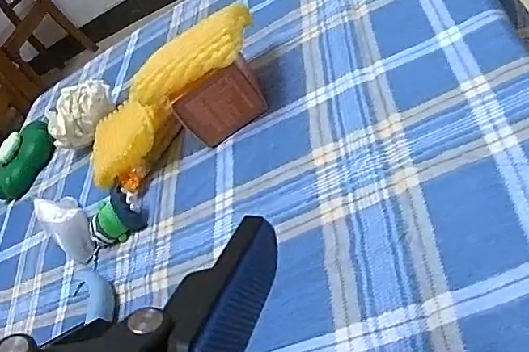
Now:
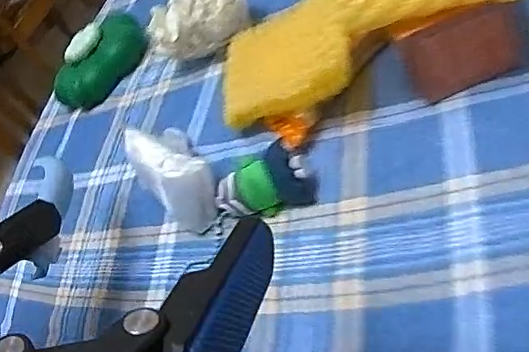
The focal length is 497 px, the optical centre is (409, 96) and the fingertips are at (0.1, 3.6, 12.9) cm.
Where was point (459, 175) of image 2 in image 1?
[222, 191]
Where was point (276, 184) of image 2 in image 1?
[120, 217]
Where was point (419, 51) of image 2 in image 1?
[187, 112]
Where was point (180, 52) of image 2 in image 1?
[71, 142]
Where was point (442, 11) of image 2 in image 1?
[189, 83]
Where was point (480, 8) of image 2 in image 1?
[212, 75]
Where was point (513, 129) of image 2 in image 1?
[257, 154]
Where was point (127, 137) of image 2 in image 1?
[36, 205]
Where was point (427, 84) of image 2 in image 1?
[204, 134]
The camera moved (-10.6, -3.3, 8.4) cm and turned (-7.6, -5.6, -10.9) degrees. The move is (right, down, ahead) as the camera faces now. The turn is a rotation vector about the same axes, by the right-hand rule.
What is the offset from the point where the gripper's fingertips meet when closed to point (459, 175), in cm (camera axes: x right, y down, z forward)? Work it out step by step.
In image 1: (222, 191)
Lens distortion: too large to triangulate
Depth ≈ 19.8 cm
Right of the camera = (x - centre x) * depth / focal length = (459 - 409) * 19.8 / 497 = 2.0 cm
Down from the camera = (y - centre y) * depth / focal length = (175 - 96) * 19.8 / 497 = 3.1 cm
From the fingertips = (right, down, depth) - fingertips = (2.0, 3.1, 19.8) - (0.1, 3.6, 12.9) = (1.9, -0.5, 6.9) cm
Would the fingertips close on that exact spot? no
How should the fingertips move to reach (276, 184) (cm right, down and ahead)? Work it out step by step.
In image 1: (120, 217)
Lens distortion: too large to triangulate
Depth ≈ 20.7 cm
Right of the camera ≈ -5.8 cm
Down from the camera ≈ 3.8 cm
From the fingertips = (right, down, depth) - fingertips = (-5.8, 3.8, 20.7) - (0.1, 3.6, 12.9) = (-5.9, 0.2, 7.8) cm
Would the fingertips close on that exact spot? no
